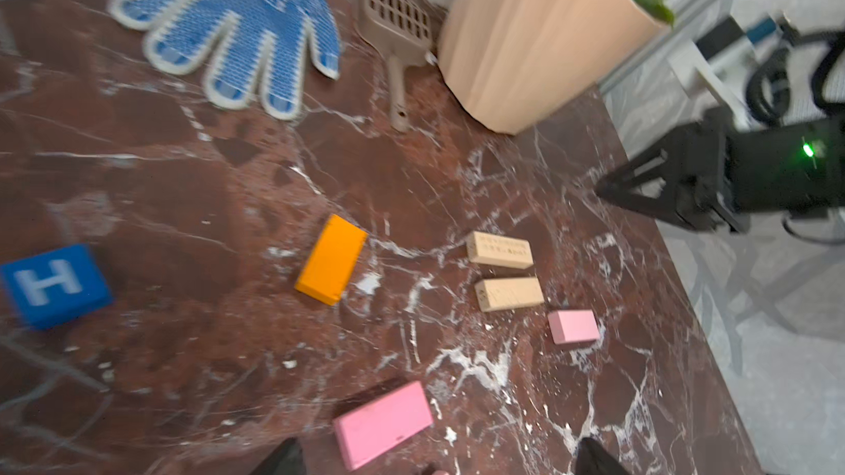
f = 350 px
> Which of the two gets the smaller horizontal pixel coordinate, the glove or the plain tan block seen at 495,250?
The glove
> For someone opposite the camera, to bring the plain tan block seen at 495,250 closer to the glove, should I say move it to your right or left?
Right
